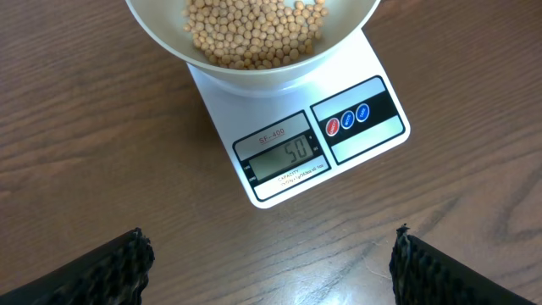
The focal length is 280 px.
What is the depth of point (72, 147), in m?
0.25
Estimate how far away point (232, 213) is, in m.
0.24
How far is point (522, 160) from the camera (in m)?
0.24
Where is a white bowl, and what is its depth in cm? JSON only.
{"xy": [157, 13], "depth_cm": 19.1}
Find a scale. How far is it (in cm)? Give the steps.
Pixel: (303, 130)
Opposite edges: (221, 139), (381, 65)
Size in the image = sqrt((381 - 221)**2 + (139 - 65)**2) = 176 px
Real size ~ 15.1 cm
Depth = focal length * real size / size in the image = 280 * 15.1 / 176 = 24.0 cm
